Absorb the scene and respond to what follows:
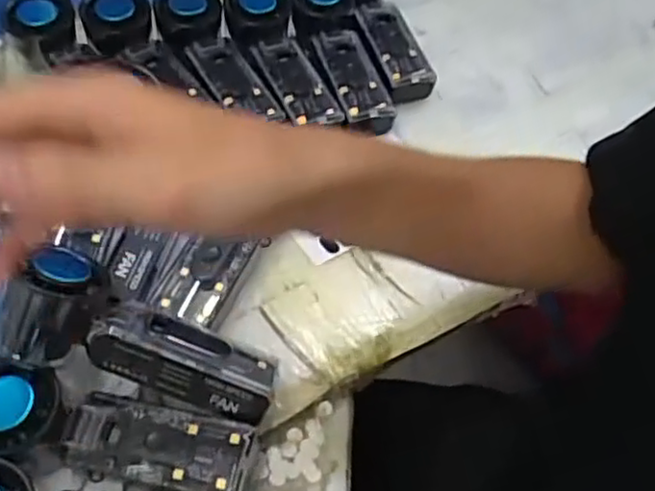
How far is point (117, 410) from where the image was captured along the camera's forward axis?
393 mm

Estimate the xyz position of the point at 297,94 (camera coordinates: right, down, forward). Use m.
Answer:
(-0.024, -0.121, 0.553)

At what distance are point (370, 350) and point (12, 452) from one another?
0.717ft

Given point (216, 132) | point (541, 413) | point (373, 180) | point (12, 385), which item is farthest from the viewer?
point (541, 413)

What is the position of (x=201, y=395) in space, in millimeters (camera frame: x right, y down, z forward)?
(-71, 84, 387)

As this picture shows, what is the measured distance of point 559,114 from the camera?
58.8 centimetres

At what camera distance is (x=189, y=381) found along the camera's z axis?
38.4cm

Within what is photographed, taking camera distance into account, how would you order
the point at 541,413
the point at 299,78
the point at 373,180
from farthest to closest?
the point at 541,413, the point at 299,78, the point at 373,180

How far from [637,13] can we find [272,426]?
55.0cm

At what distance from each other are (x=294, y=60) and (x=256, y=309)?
22.1 centimetres

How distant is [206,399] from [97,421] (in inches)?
2.48

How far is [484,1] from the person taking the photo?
69.6 centimetres

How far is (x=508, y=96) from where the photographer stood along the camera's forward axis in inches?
23.98

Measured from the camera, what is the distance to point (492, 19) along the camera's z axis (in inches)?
26.60

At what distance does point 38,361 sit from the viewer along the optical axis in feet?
1.279

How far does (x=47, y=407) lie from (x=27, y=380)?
0.062 ft

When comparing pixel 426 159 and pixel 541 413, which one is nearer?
pixel 426 159

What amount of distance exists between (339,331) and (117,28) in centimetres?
31.9

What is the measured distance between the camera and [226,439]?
0.382 m

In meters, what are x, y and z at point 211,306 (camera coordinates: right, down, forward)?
(-0.075, 0.039, 0.443)

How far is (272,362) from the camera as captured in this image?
422 mm

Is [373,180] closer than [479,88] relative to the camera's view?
Yes

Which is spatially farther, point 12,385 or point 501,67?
point 501,67
